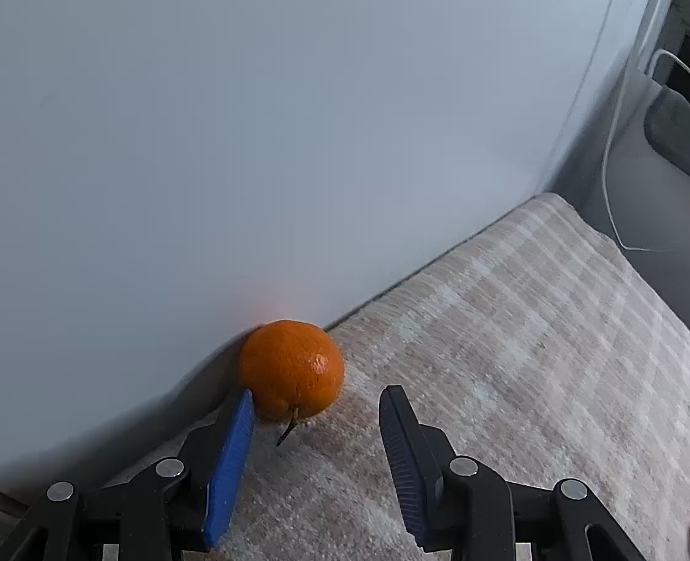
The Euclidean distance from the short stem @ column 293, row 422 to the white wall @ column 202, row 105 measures 10 centimetres.
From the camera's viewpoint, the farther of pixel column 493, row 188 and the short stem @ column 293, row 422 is pixel column 493, row 188.
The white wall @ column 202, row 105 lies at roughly 6 centimetres from the camera.
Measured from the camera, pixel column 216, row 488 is 7 centimetres away.
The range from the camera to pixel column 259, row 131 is 7 centimetres.
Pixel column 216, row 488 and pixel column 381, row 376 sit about 9 centimetres from each other.
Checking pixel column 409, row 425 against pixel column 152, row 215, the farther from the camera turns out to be pixel column 409, row 425.
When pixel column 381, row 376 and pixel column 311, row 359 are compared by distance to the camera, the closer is pixel column 311, row 359.
